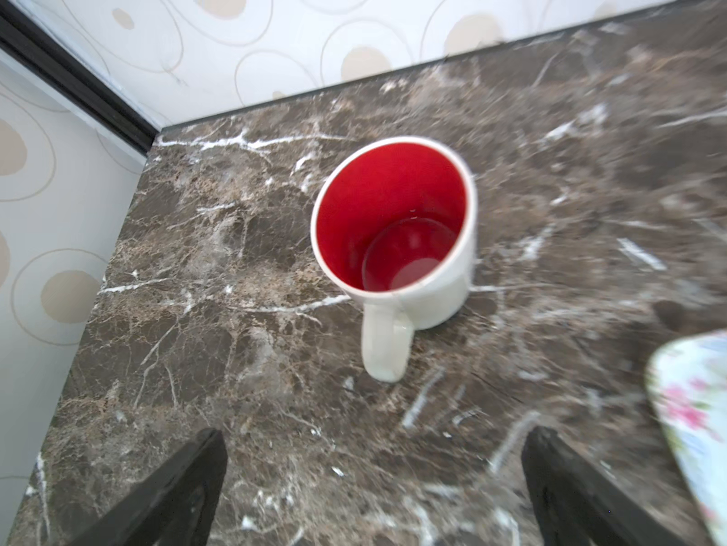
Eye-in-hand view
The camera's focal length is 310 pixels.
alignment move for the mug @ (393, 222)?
Right: 1.4 centimetres and up: 1.8 centimetres.

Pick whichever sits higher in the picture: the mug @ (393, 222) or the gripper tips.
The mug @ (393, 222).

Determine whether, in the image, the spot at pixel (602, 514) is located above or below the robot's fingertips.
Below.

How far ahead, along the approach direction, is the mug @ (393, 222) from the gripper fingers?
14.9 centimetres.

